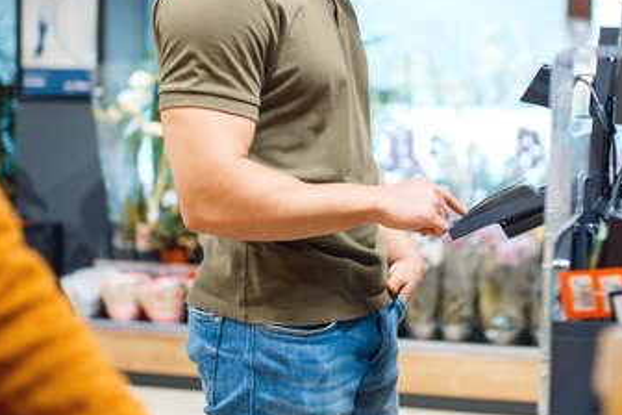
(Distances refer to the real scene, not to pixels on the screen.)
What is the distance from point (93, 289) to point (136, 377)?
444mm

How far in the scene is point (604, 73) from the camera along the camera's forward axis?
1.60 meters

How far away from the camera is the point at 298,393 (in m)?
1.79

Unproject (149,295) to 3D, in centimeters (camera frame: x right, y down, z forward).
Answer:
(-67, 36, 465)

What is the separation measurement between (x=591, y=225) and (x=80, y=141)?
407cm

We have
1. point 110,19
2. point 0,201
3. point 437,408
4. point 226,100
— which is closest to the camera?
point 0,201

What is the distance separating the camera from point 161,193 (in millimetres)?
4836

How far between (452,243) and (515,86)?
71cm

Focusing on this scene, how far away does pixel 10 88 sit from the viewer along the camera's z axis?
19.6 ft

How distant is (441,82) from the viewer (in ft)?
14.7

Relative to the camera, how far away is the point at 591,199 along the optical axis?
1.56 metres

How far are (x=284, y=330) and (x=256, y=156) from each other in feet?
0.93

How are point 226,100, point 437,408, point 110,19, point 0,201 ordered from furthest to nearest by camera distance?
1. point 110,19
2. point 437,408
3. point 226,100
4. point 0,201

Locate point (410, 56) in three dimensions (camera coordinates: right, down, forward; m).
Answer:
(0.42, -0.64, 4.65)

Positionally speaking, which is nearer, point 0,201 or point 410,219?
point 0,201

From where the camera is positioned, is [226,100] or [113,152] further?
[113,152]

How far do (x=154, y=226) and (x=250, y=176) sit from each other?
3.25 meters

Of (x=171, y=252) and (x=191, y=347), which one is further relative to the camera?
(x=171, y=252)

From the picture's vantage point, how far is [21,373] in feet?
2.80

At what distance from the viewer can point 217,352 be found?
185 cm

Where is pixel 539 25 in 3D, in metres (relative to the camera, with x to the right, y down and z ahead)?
(1.09, -0.87, 5.17)

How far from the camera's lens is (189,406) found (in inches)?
172

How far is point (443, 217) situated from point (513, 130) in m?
2.73
